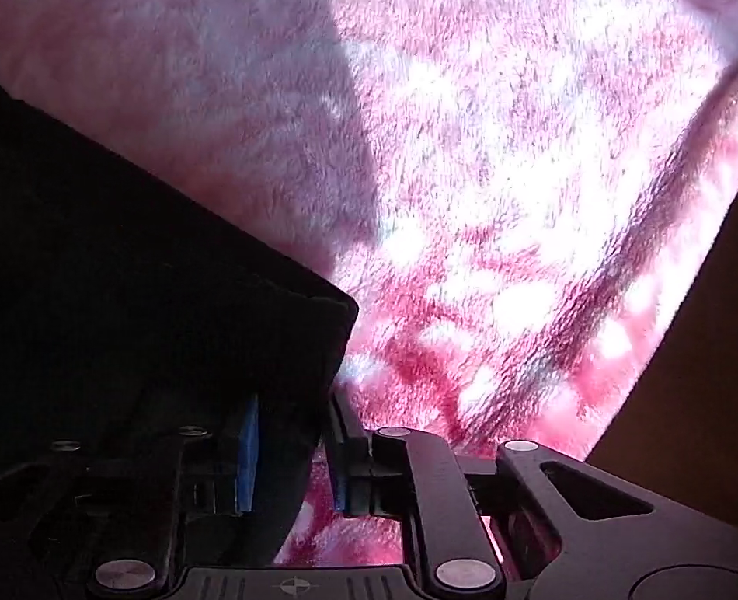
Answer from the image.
1. how far apart the spot at pixel x=571, y=428 and the spot at pixel x=484, y=354
Answer in centimetres. A rough figure will do. Number only.
4
2. Work out how far the spot at pixel x=484, y=354 is from the camera's viewpoint. Answer in centimetres. A rough figure will do. Number only.
18
3. Range to the spot at pixel x=67, y=252 (centimetres)? A rough figure will do. Number only.
18
4. What is the distance between the camera and the spot at pixel x=380, y=446 (centimetres)? A rough figure will do. Number only.
10
5. distance camera the spot at pixel x=462, y=5
Answer in centimetres. A rough figure will do. Number only.
20
6. Estimate, in the real 3D scene, the distance from the spot at pixel x=7, y=331 to the spot at pixel x=462, y=5. Answer in centimetres. A rough figure will do. Number only.
21
